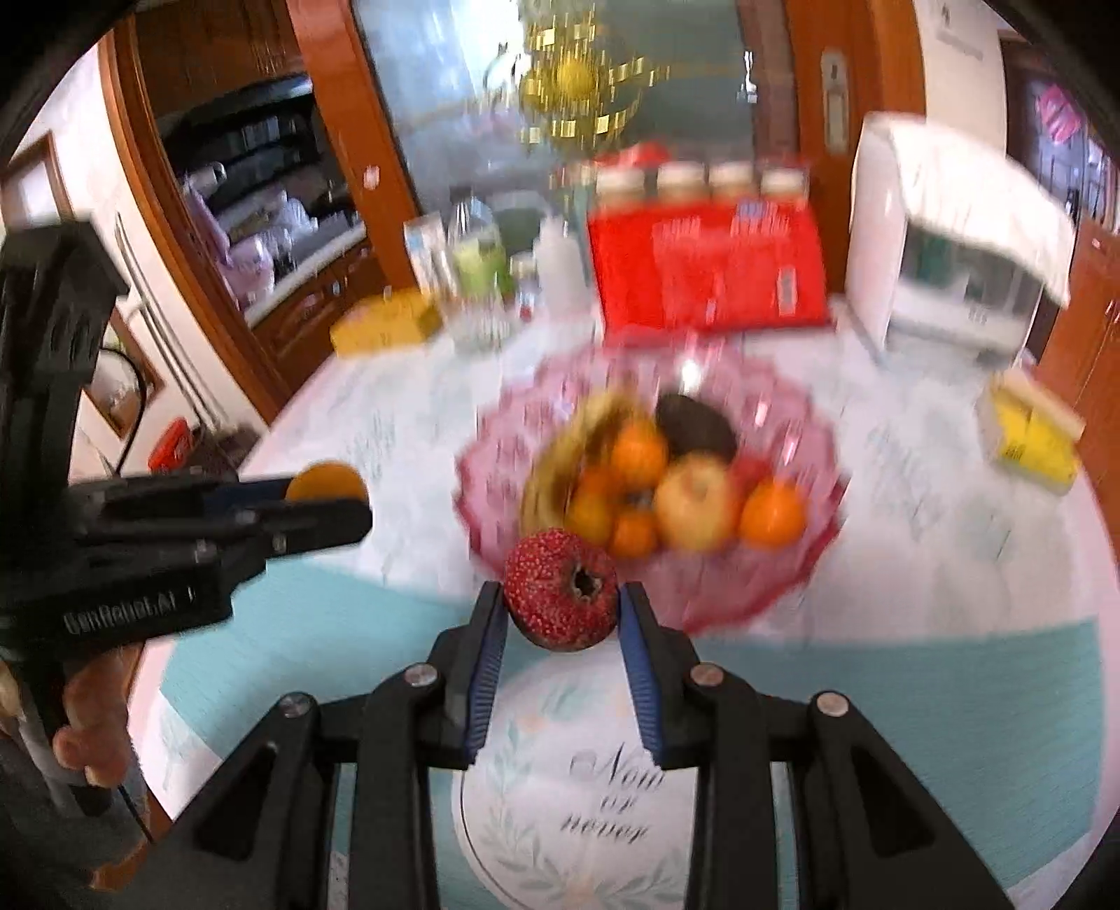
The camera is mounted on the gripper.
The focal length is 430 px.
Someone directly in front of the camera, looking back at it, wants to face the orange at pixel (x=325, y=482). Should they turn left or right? right
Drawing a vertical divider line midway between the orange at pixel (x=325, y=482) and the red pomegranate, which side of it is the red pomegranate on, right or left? right
